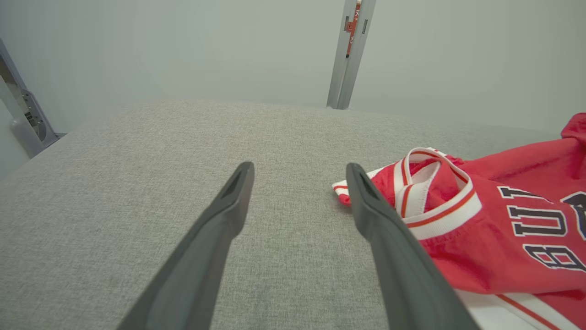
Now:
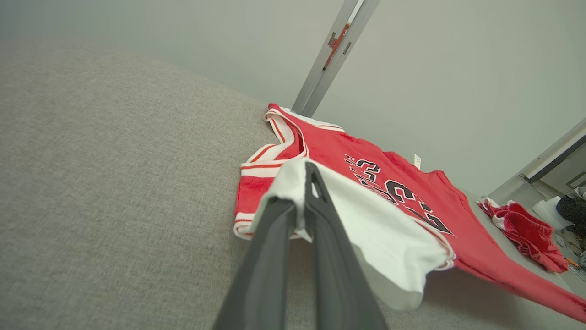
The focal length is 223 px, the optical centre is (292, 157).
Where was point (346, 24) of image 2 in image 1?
[357, 4]
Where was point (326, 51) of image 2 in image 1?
[345, 37]
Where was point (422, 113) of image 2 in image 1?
[468, 64]
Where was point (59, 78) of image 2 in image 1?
[135, 138]
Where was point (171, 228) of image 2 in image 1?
[260, 236]
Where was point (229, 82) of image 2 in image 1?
[262, 99]
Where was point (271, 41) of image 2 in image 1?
[289, 48]
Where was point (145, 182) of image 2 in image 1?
hidden
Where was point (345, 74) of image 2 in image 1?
[370, 53]
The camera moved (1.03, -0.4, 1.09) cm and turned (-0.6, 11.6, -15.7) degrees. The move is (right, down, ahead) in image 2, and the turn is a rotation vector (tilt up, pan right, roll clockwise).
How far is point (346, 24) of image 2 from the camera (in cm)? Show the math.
In image 1: (357, 4)
Lens distortion: small
With the camera's turn undone = (357, 4) rotated by (0.6, -11.6, 15.7) degrees = (348, 25)
Shift in x = 348 - 346 = 2 px, too small to triangulate
Depth by eye ~ 59.6 cm
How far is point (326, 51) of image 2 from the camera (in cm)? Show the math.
In image 1: (345, 37)
Lens distortion: small
With the camera's turn undone = (345, 37) rotated by (0.6, -11.6, 15.7) degrees = (329, 51)
Shift in x = 329 - 326 = 3 px, too small to triangulate
Depth by eye ~ 63.3 cm
